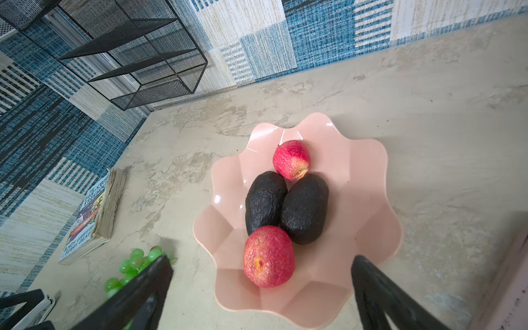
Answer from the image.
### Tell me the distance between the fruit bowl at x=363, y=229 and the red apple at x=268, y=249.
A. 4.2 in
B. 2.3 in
A. 4.2 in

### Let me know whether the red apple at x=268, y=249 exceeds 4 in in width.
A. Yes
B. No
B. No

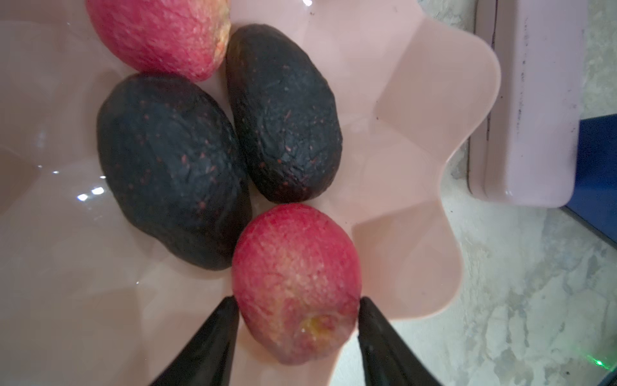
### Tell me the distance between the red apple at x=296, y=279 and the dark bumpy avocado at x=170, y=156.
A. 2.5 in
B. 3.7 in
A. 2.5 in

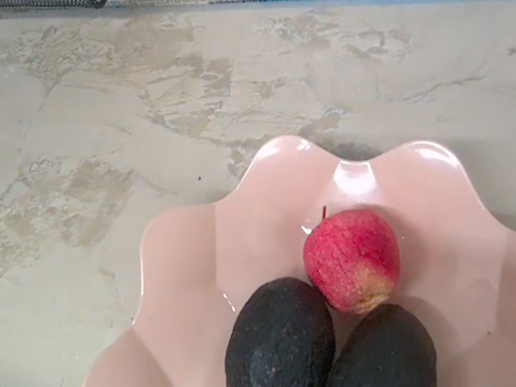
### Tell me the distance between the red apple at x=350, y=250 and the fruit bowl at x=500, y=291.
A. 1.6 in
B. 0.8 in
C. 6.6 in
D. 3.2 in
D. 3.2 in

